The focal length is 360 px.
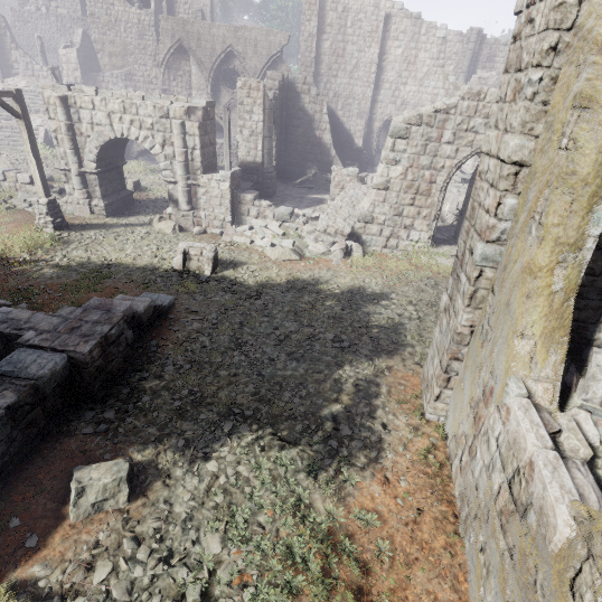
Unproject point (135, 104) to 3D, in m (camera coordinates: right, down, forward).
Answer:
(-6.30, -7.53, 14.09)

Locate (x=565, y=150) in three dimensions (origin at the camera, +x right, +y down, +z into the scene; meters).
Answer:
(2.97, -1.68, 3.85)

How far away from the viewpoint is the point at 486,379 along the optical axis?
5.05 meters

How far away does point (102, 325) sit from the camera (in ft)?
23.0

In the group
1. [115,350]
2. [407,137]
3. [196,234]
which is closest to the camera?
[115,350]

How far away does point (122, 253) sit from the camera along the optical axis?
13386 mm

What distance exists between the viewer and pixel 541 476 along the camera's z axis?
3179mm

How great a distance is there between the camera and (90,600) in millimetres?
4218

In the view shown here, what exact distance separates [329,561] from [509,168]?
5625mm

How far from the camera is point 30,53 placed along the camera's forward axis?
4121 centimetres

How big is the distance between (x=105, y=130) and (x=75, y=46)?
22506 mm

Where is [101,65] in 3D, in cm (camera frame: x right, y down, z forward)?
(-2038, -2415, 3783)

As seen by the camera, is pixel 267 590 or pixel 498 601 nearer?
pixel 498 601

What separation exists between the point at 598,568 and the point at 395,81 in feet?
110

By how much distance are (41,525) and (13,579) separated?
2.23 feet

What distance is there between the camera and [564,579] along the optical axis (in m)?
2.68

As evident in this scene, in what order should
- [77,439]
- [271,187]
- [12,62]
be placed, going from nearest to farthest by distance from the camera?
[77,439]
[271,187]
[12,62]

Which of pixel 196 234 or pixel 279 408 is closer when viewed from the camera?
pixel 279 408

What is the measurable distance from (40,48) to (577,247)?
137 ft

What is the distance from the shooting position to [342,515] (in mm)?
5147

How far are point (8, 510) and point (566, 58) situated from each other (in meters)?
9.01

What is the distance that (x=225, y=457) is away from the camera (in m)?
5.94

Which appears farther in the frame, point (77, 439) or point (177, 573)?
point (77, 439)
